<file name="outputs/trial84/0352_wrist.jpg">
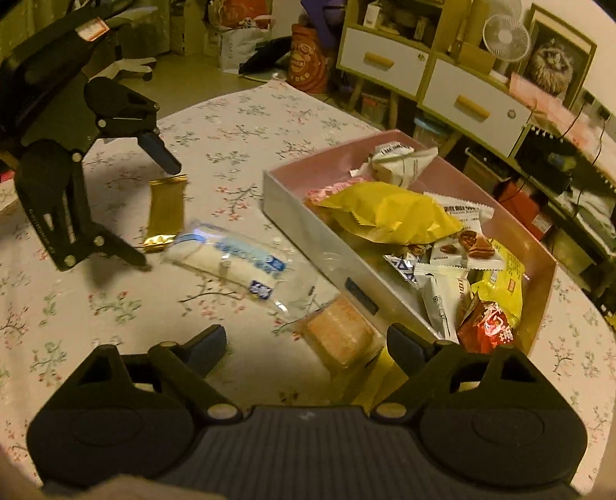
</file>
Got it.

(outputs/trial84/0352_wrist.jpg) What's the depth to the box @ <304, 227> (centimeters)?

21.9cm.

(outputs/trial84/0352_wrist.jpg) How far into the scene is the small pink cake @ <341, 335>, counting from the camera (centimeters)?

17.8cm.

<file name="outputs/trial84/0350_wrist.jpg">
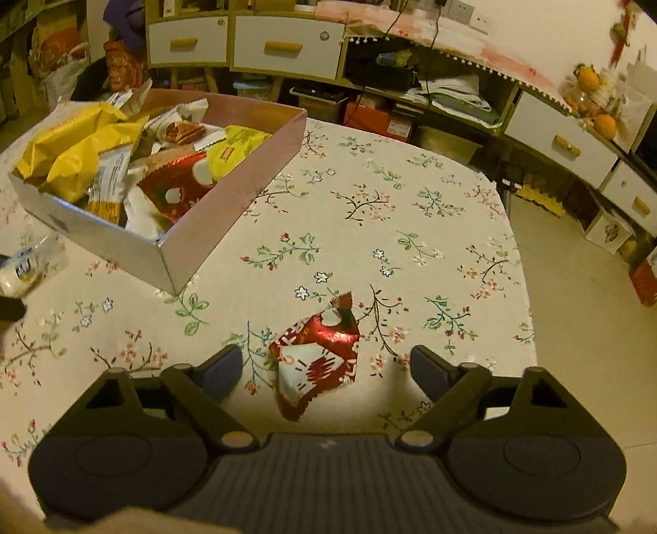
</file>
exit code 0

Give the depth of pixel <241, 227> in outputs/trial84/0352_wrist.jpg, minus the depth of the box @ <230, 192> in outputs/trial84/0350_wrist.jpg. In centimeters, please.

6.7cm.

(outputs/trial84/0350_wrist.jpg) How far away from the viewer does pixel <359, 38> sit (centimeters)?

69.1cm.

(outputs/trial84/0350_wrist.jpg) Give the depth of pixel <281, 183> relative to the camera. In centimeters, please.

25.2cm.

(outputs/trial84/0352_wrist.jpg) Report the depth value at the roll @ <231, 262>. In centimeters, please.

20.7cm.

